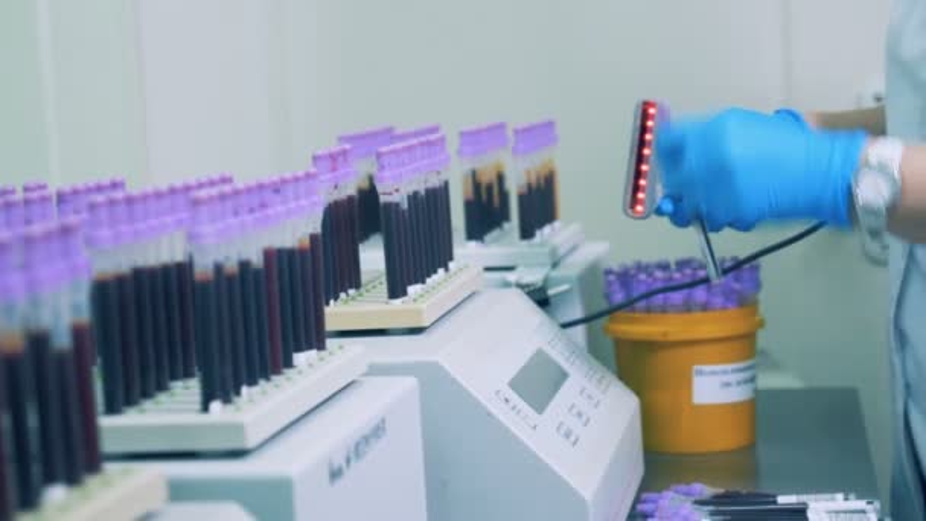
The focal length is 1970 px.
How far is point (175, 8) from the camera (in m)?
1.827
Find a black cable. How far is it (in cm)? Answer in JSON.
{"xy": [696, 281], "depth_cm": 170.4}
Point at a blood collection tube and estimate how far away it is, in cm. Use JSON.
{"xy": [69, 354], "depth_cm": 100.0}
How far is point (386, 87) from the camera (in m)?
2.156
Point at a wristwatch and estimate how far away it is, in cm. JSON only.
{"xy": [878, 194], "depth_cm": 134.2}
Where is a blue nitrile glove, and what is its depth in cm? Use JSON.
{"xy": [756, 169], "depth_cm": 141.5}
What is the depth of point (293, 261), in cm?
120.7
